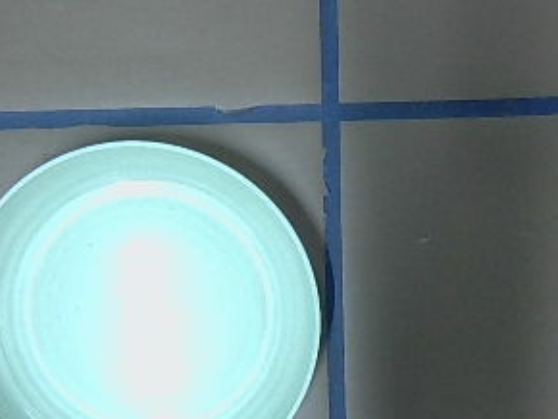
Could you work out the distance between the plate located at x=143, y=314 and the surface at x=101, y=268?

About 3.5 cm

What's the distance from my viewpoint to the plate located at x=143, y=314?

About 51.0 cm

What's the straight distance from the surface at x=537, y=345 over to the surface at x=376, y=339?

About 9.3 cm

